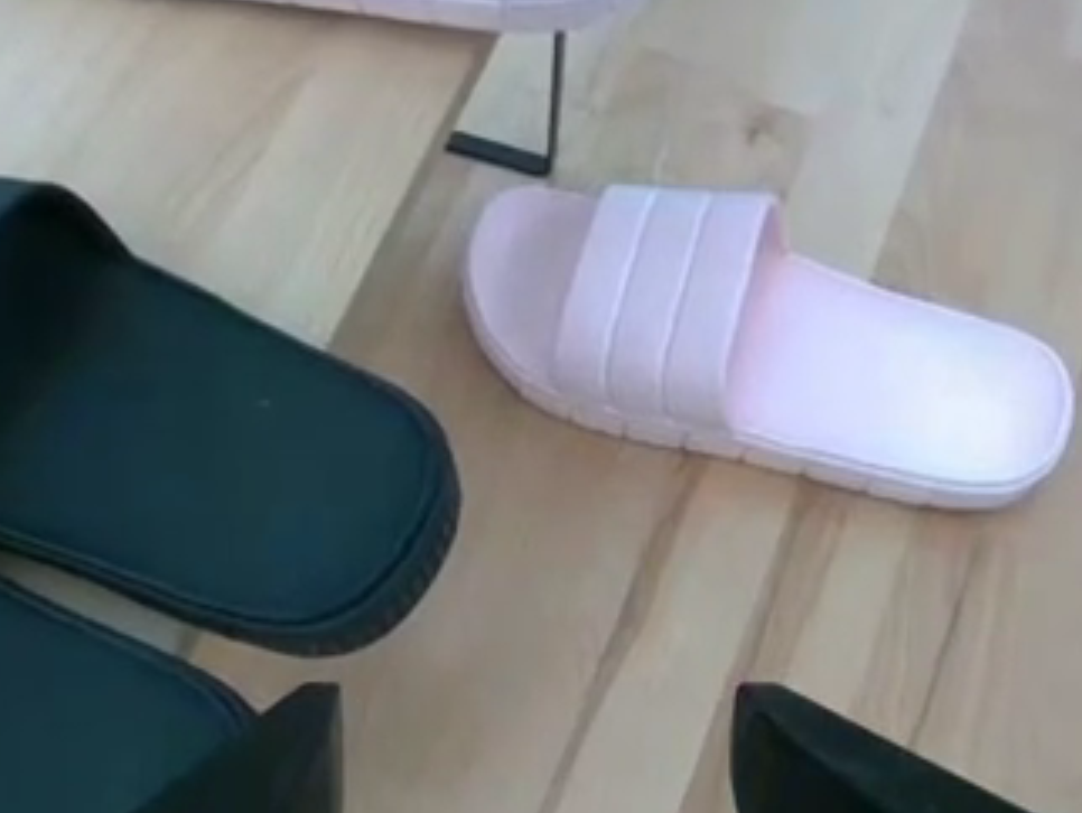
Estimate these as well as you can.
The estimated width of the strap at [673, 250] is 6.8 centimeters.
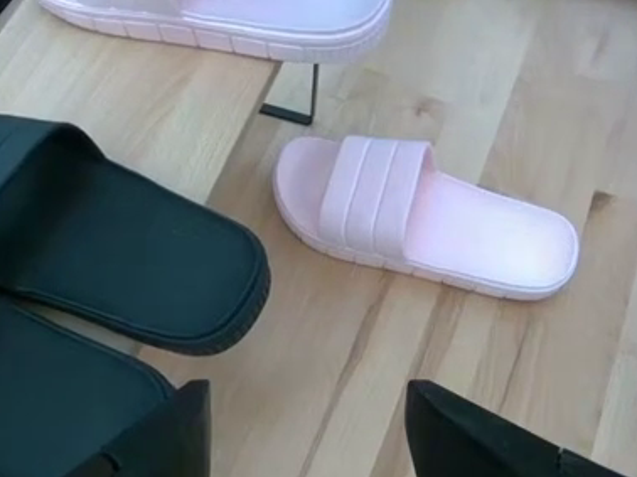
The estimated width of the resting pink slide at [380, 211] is 8.9 centimeters.
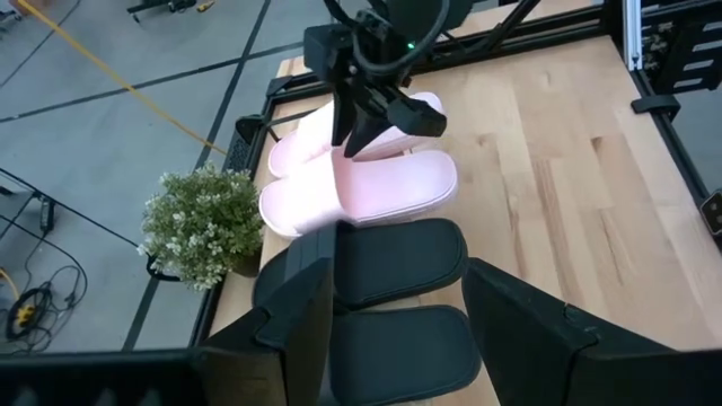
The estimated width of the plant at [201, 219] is 15.4 centimeters.
